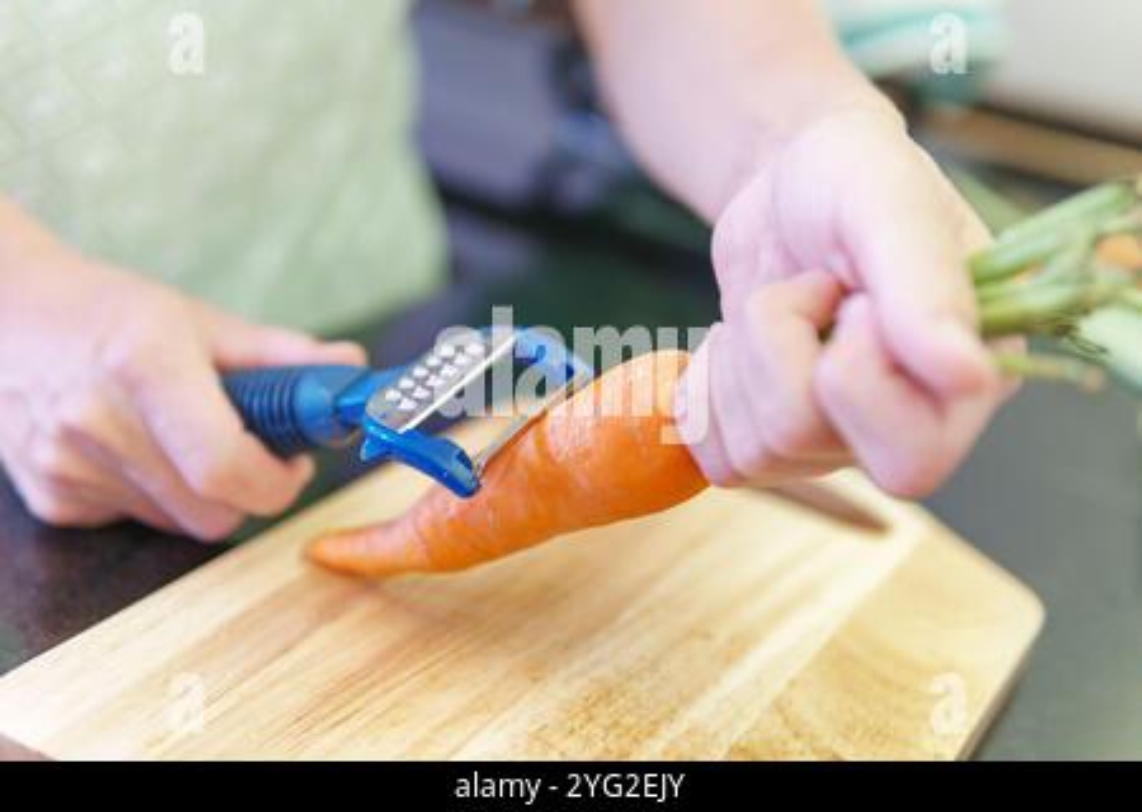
I need to know if pixel (19, 386) is closer than 110cm to the camera. Reply YES or NO.
=> YES.
please estimate depth for pixel (308, 645)
=> 73.3cm.
What is the depth value of the vegetable peeler at (402, 402)?
=> 71.0cm.
Is the camera more than 100cm away from the carrot at (541, 480)? Reply YES or NO.
=> NO.
Could you estimate how far pixel (140, 488) is from the camera?
=> 76.9cm.
What's the camera's distance to pixel (1133, 597)?
=> 85.4cm.
